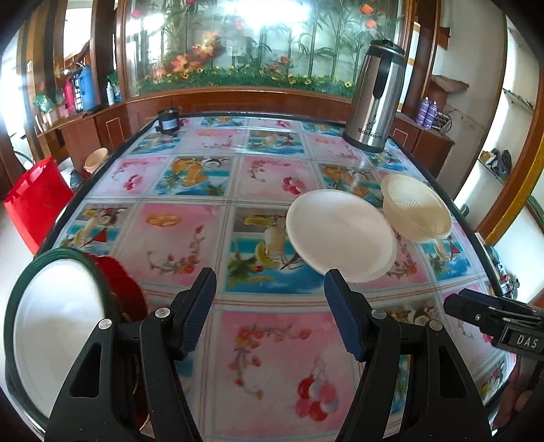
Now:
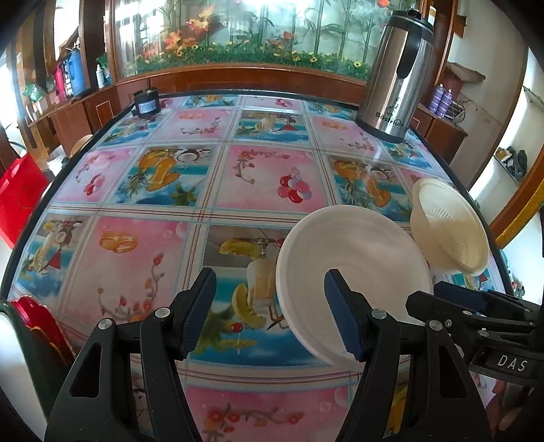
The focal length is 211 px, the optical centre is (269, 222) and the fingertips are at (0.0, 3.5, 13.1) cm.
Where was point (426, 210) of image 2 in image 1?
[397, 199]
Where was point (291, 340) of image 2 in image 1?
[298, 276]
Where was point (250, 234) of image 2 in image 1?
[265, 212]
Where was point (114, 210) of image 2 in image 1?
[157, 199]
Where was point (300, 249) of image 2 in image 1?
[298, 219]
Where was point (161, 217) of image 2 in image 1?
[198, 203]
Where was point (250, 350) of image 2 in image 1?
[269, 282]
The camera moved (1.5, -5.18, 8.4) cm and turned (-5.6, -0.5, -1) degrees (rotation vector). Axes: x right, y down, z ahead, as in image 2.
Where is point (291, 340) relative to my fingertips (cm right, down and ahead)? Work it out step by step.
Match in image 1: (298, 276)
Lens distortion: too large to triangulate
Estimated depth ≈ 14.0 cm
Right of the camera ≈ 1.6 cm
Down from the camera ≈ 8.9 cm
Offset = (right, down, depth) - fingertips = (1.6, 8.9, 14.0) - (0.0, 3.5, 13.1) = (1.6, 5.4, 0.9) cm
Would the fingertips close on that exact spot? no
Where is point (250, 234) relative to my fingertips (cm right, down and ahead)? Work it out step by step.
Match in image 1: (265, 212)
Lens distortion: small
Without the rotation = (265, 212) rotated by (5.6, 0.5, 1) degrees = (267, 191)
Disparity in y = 191 - 234 = -43 px
Pixels from centre = 191 - 222 = -31 px
Depth = (focal length * move down - pixels from centre * move ahead) / disparity = (211 * (-5.18) - (-31) * 8.4) / (-43) = (-1092.98 - (-260.4)) / (-43) = -832.58 / (-43) = 19.4 cm
Right of the camera = (x - centre x) * depth / focal length = (250 - 269) * 19.4 / 211 = -1.7 cm
Down from the camera = (y - centre y) * depth / focal length = (234 - 222) * 19.4 / 211 = 1.1 cm
Offset = (right, down, depth) - fingertips = (-1.7, 1.1, 19.4) - (0.0, 3.5, 13.1) = (-1.7, -2.4, 6.3) cm
Would the fingertips close on that exact spot? no
